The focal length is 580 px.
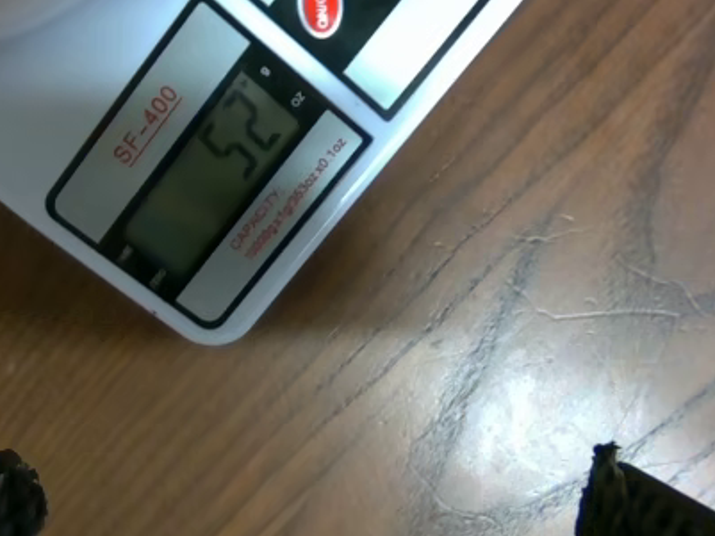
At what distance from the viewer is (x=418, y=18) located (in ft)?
0.487

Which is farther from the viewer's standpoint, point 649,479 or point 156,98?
point 156,98

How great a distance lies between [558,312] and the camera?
6.98 inches

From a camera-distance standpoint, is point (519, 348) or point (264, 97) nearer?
point (264, 97)

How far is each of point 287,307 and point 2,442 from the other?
4.00 inches

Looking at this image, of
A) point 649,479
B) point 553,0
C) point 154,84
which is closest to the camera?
point 649,479

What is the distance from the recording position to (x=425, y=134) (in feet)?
0.554

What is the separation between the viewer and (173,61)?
5.57 inches

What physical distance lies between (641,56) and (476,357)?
0.318 ft

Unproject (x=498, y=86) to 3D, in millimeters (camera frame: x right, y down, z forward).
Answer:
(39, -51, 168)

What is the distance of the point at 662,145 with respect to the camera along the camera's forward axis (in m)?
0.172

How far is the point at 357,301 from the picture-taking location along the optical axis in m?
0.174

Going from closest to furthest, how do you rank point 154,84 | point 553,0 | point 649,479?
point 649,479
point 154,84
point 553,0

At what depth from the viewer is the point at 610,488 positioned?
0.308ft

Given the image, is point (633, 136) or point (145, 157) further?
point (633, 136)

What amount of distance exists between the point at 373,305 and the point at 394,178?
0.124ft

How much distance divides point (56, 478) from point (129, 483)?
0.078 feet

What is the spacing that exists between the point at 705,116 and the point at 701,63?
1.5 cm

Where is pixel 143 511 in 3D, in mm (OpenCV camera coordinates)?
(-69, 79, 179)

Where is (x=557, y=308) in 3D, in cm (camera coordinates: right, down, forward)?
(5.9, 1.2, 17.7)

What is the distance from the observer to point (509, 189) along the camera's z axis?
17.2 cm

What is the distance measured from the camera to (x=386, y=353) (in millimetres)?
177

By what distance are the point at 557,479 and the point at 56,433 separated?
15.9 cm
